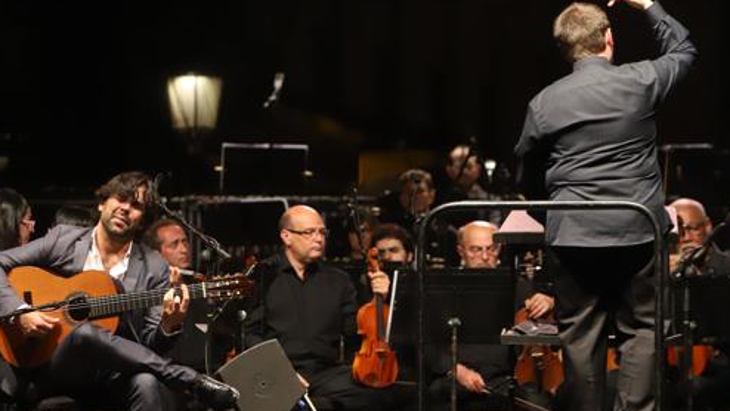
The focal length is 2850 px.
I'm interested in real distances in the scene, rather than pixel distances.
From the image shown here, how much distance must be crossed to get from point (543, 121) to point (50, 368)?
3.45 metres

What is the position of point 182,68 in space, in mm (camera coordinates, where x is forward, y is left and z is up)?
(27914, 1789, 1340)

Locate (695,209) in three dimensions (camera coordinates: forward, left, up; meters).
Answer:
(16.87, -1.96, -0.02)

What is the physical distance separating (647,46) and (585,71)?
15299 mm

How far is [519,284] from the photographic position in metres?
15.7

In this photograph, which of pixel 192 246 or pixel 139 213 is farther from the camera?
pixel 192 246

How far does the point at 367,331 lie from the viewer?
15798 millimetres

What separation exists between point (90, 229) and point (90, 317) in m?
0.79

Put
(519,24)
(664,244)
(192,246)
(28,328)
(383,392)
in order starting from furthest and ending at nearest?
(519,24) > (192,246) > (383,392) > (28,328) > (664,244)

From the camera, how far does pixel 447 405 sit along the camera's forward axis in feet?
50.8

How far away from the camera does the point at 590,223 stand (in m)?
10.8

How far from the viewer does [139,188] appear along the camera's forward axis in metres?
13.9

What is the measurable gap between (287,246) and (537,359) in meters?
1.92

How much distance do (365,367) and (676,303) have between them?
2.13m

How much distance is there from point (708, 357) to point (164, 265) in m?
3.76

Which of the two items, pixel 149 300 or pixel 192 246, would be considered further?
pixel 192 246

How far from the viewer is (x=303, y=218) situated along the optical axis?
1628cm

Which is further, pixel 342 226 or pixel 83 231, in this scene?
pixel 342 226

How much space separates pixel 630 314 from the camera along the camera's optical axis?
10.8m

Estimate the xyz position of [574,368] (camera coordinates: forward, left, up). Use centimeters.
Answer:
(1079, -79, -62)

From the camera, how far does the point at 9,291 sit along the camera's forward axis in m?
13.3

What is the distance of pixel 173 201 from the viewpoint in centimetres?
2073

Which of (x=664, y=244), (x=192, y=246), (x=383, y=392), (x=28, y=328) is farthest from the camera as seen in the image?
(x=192, y=246)
